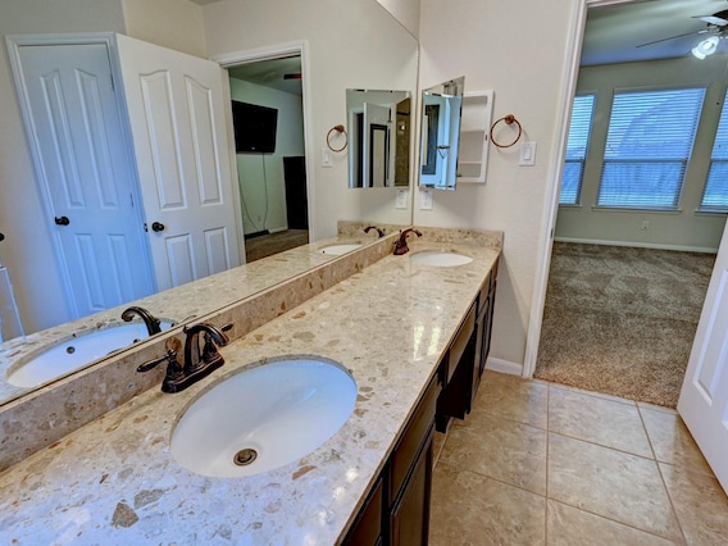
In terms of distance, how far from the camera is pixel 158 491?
570 millimetres

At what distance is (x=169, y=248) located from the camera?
932 mm

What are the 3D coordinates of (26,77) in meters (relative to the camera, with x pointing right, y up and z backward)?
(-0.57, 0.33, -0.61)

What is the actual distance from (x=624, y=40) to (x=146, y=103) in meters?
5.67

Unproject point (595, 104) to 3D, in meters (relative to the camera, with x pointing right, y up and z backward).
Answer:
(3.52, 2.56, -5.69)

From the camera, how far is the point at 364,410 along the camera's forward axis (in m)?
0.78

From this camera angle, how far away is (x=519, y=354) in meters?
2.46

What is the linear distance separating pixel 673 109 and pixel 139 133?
6.97 metres

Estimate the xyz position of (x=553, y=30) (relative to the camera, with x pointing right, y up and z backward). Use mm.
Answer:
(984, 1266, -1945)

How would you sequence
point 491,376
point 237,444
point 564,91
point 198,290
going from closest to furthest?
point 237,444 < point 198,290 < point 564,91 < point 491,376

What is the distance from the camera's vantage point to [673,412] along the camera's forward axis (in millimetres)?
2098

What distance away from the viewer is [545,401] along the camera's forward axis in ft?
7.21

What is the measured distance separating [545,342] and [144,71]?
2.97 m

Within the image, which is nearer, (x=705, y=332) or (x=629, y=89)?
(x=705, y=332)

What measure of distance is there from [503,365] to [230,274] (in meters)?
2.03

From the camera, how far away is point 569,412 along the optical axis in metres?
2.11

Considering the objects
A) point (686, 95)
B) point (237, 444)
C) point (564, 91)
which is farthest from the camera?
point (686, 95)

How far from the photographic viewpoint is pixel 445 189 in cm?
229

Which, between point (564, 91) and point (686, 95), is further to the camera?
point (686, 95)

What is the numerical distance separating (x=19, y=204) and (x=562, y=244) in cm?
686

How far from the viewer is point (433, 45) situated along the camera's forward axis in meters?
2.22

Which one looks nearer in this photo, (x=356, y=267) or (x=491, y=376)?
(x=356, y=267)

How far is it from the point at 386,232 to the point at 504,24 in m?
1.29
